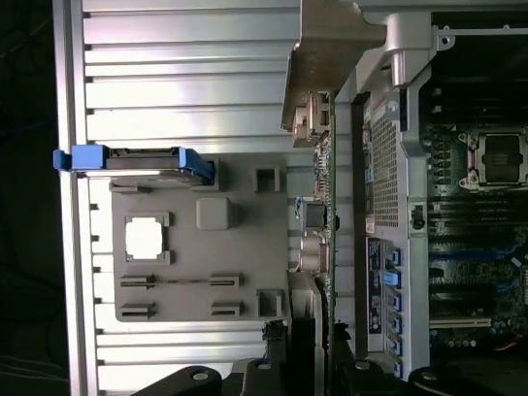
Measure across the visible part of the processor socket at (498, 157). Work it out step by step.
True size ≈ 7.5 cm
Endpoints: (498, 128), (500, 190)
Size in the image = √((500 - 498)² + (190 - 128)²) = 62 px
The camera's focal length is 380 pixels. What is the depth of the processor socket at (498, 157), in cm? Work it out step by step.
Depth = focal length · true size / size in the image = 380 · 7.5 / 62 = 46.0 cm
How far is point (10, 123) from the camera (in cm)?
130.8
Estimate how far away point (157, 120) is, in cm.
48.0
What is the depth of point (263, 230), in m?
0.48
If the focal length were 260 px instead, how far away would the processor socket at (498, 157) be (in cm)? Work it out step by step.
Depth = focal length · true size / size in the image = 260 · 7.5 / 62 = 31.5 cm
